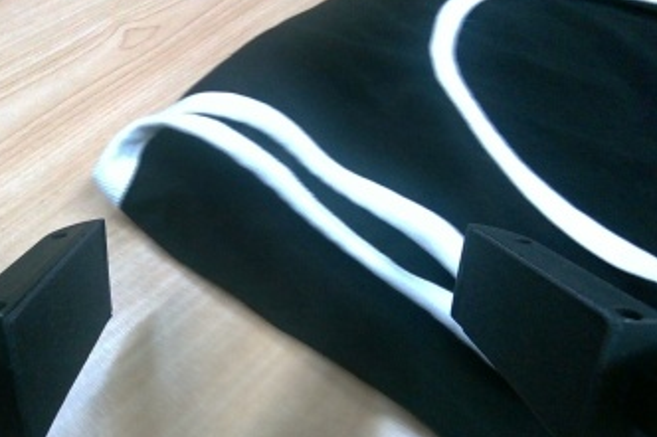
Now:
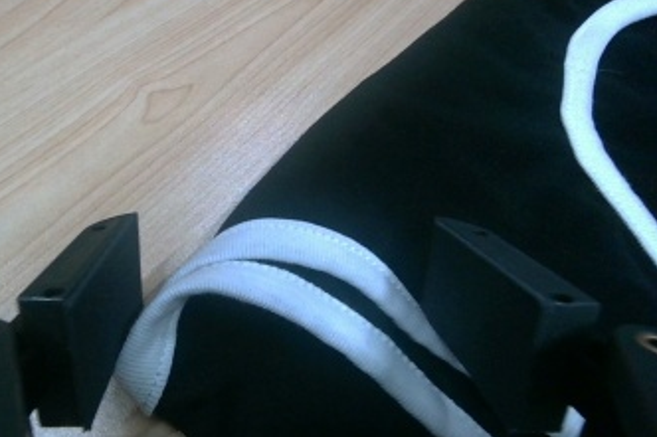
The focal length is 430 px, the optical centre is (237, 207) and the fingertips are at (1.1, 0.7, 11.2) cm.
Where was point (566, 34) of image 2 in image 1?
out of view
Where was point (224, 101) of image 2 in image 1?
[184, 37]
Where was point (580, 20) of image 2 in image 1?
out of view
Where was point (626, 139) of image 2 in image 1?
[475, 68]
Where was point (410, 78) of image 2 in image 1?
[324, 21]
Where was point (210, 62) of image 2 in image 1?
[174, 11]
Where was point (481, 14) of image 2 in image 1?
out of view
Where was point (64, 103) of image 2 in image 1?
[59, 34]
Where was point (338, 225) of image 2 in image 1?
[262, 97]
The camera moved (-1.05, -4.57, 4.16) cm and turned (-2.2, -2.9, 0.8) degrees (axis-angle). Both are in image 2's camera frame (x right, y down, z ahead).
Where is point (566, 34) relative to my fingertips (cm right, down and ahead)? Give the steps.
In image 1: out of view, so can't triangulate
Depth by eye ≈ 14.6 cm
Right of the camera = (x − centre x) × depth / focal length = (566 − 237) × 14.6 / 430 = 11.2 cm
Down from the camera = (y − centre y) × depth / focal length = (34 − 207) × 14.6 / 430 = -5.9 cm
From the fingertips = (right, down, depth) − fingertips = (11.2, -5.9, 14.6) − (1.1, 0.7, 11.2) = (10.1, -6.6, 3.4) cm
Between the fingers? no
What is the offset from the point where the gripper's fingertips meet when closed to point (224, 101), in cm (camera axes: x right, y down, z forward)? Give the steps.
In image 1: (184, 37)
Lens distortion: small
Without the rotation = (184, 37) rotated by (2.2, 2.9, -0.8) degrees = (203, 19)
Shift in y = 19 − 101 = -82 px
Pixels from centre = 19 − 207 = -188 px
Depth = (focal length × move down − pixels from centre × move ahead) / shift = (430 × (-4.57) − (-188) × 4.16) / (-82) = (-1965.1 − (-782.08)) / (-82) = -1183.02 / (-82) = 14.4 cm
Right of the camera = (x − centre x) × depth / focal length = (224 − 237) × 14.4 / 430 = -0.4 cm
Down from the camera = (y − centre y) × depth / focal length = (101 − 207) × 14.4 / 430 = -3.5 cm
From the fingertips = (right, down, depth) − fingertips = (-0.4, -3.5, 14.4) − (1.1, 0.7, 11.2) = (-1.5, -4.2, 3.2) cm
Between the fingers? no
